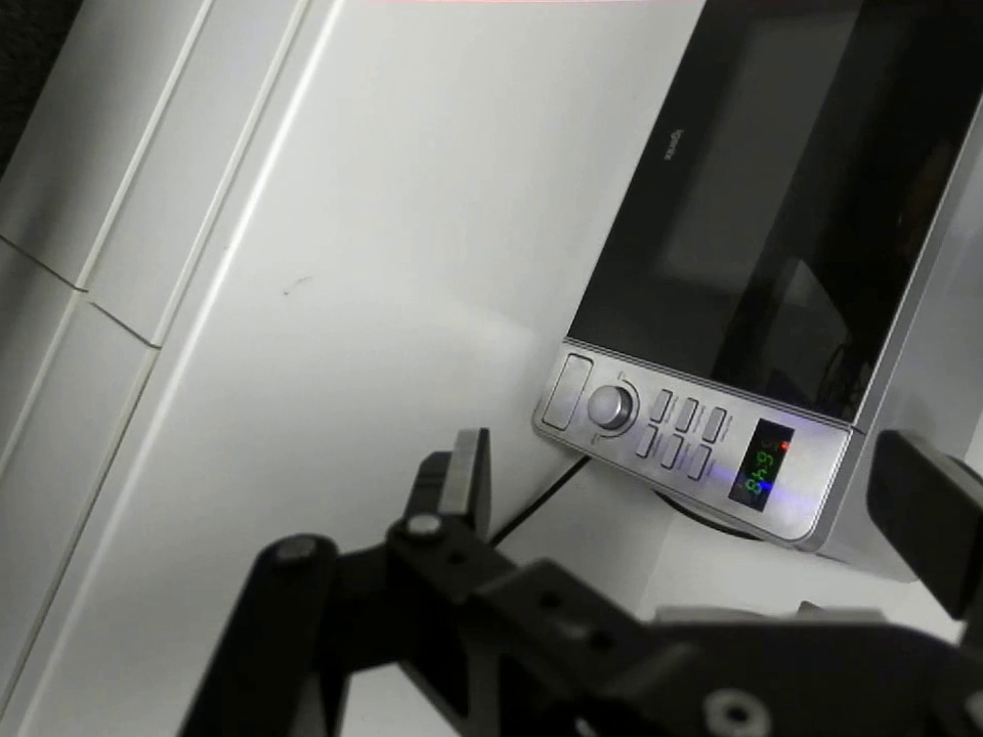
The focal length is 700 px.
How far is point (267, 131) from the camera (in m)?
0.404
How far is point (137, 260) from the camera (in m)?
0.490
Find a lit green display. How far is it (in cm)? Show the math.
Pixel: (763, 466)
Opposite edges: (746, 504), (777, 424)
Span in pixels = √((777 − 746)² + (504 − 424)²) = 86 px
True span ≈ 5.4 cm
Depth = focal length × true span / span in pixels = 700 × 5.4 / 86 = 44.0 cm
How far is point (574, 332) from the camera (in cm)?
56.9
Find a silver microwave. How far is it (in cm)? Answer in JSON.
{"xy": [958, 267], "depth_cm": 46.9}
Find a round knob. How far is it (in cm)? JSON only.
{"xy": [608, 406], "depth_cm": 51.2}
